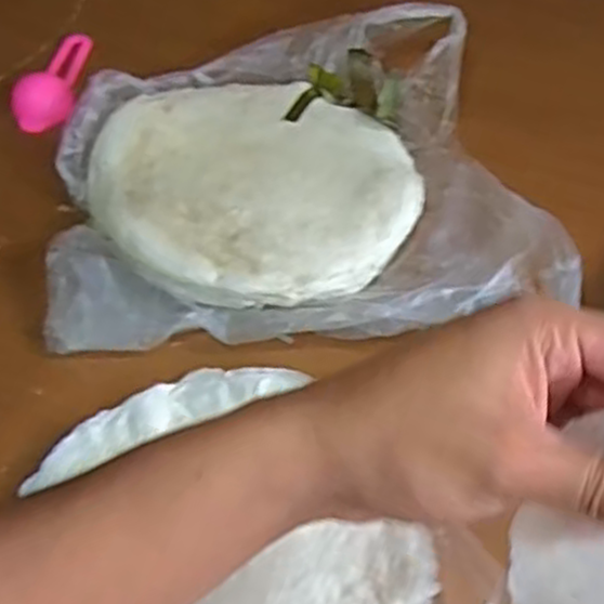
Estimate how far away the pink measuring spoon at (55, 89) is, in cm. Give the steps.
Edge pixels: (14, 118), (93, 45)
Real size parallel to the image plane ≈ 8.1 cm
Size in pixels = √((93 − 14)² + (118 − 45)²) = 108 px
Focal length ≈ 830 px
Depth = focal length × real size / size in pixels = 830 × 8.1 / 108 = 62.2 cm
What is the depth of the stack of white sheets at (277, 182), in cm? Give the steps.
Edge pixels: (86, 194), (424, 194)
Real size parallel to the image plane ≈ 22.5 cm
Size in pixels = 424 − 86 = 338 px
Depth = focal length × real size / size in pixels = 830 × 22.5 / 338 = 55.3 cm
